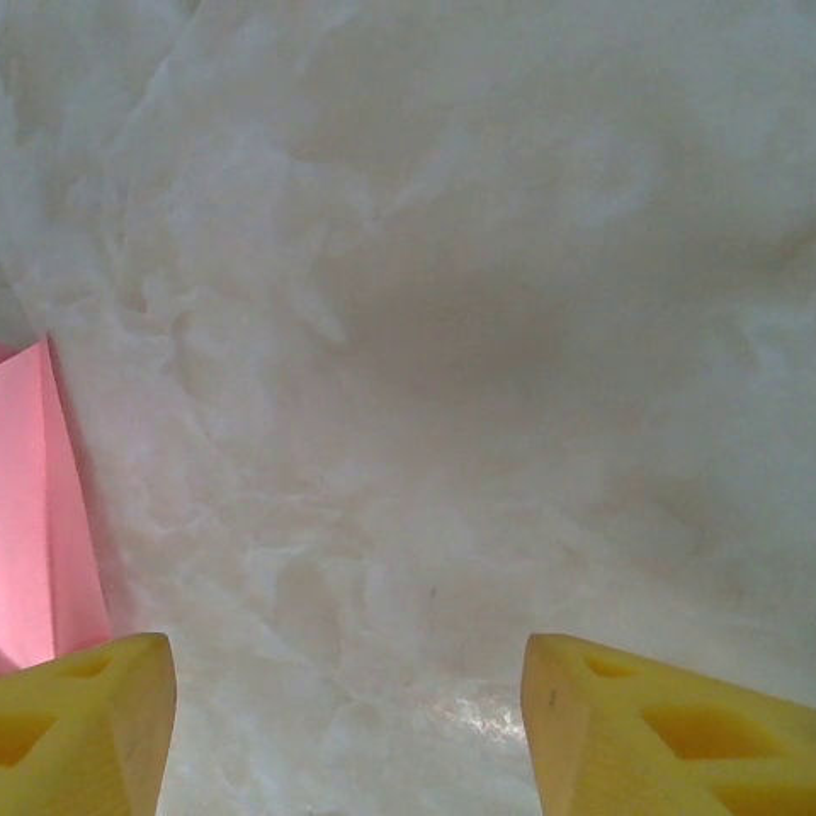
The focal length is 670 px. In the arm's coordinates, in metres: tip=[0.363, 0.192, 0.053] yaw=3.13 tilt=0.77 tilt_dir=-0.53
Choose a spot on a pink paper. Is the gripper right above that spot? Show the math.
Pink paper: pixel (2, 543)
Going straight down, the gripper lands at: (494, 584)
Offset right in the picture ≈ -0.160 m
Offset up in the picture ≈ -0.016 m, after correcting for the viewing angle (in raw pixels, the point is above the landing spot)
Picture right, in the arm's axes = (cos(yaw), sin(yaw)) = (cos(3.13), sin(3.13)) = (-1.000, 0.012)
Picture up, in the arm's axes = (-sin(yaw), cos(yaw)) = (-0.012, -1.000)
Move = offset right × picture right + offset up × picture up = -0.160 × (-1.000, 0.012) + (-0.016) × (-0.012, -1.000) = (0.160, 0.014) m
Target = tip + move = (0.363, 0.192) + (0.160, 0.014) = (0.523, 0.206) m
Distance to move = √(0.160² + 0.014²) = 0.161 m
Lined up (within 0.02 m)? 0.161 ≥ 0.02, so no
